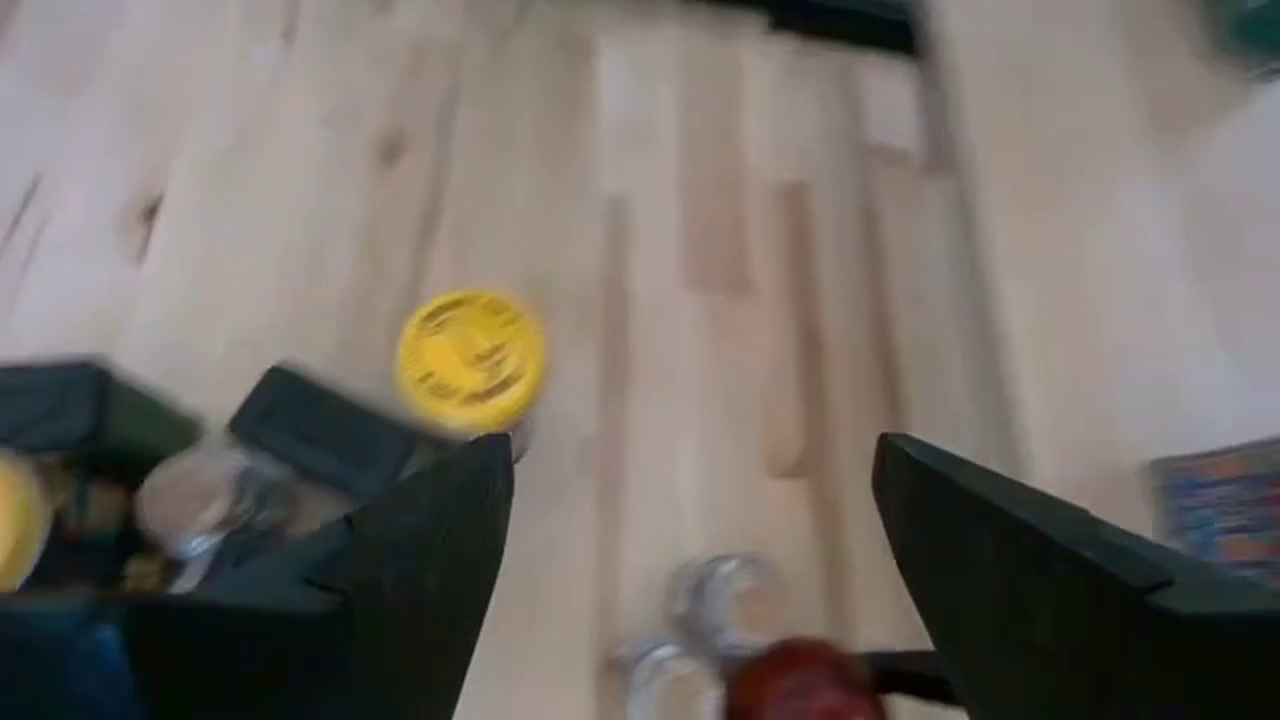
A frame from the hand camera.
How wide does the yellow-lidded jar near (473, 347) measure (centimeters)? It measures about 4.7cm.
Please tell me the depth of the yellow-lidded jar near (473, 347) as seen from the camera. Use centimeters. The depth is 21.1cm.
